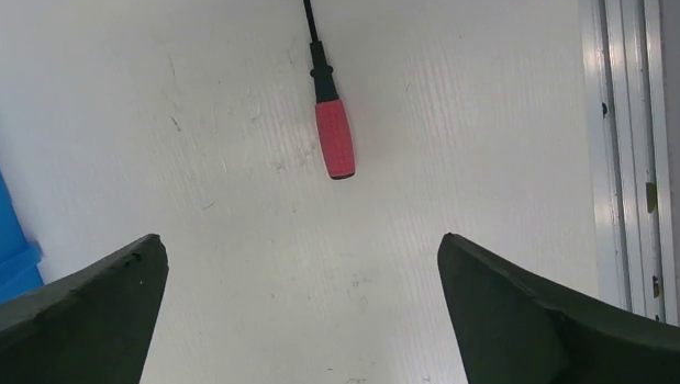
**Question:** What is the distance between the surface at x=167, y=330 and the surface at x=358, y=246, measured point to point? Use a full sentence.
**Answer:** The vector from the surface at x=167, y=330 to the surface at x=358, y=246 has a length of 0.19 m.

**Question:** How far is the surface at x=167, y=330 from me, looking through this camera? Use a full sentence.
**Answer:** The surface at x=167, y=330 is at a depth of 0.41 m.

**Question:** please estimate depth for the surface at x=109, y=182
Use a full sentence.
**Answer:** From the lens, the surface at x=109, y=182 is about 0.37 m away.

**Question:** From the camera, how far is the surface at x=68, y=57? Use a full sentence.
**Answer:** Seen from the camera, the surface at x=68, y=57 lies at a depth of 0.34 m.

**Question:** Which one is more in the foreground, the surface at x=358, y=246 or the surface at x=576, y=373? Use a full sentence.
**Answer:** In the comparison between the surface at x=358, y=246 and the surface at x=576, y=373, the closer to the camera is the surface at x=576, y=373.

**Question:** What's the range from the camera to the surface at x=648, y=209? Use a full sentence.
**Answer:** The range from the camera to the surface at x=648, y=209 is 0.38 m.

